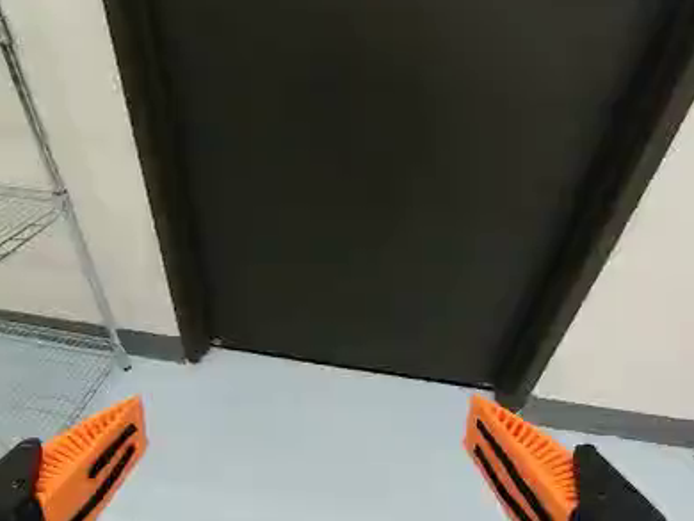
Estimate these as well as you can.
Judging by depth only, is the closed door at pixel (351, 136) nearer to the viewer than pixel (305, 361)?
yep
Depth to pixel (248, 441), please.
roughly 106.2 centimeters
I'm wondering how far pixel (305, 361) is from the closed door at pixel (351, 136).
roughly 70.0 centimeters
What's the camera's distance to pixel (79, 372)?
roughly 117.6 centimeters
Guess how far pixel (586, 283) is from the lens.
roughly 98.5 centimeters
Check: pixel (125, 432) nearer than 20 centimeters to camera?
yep
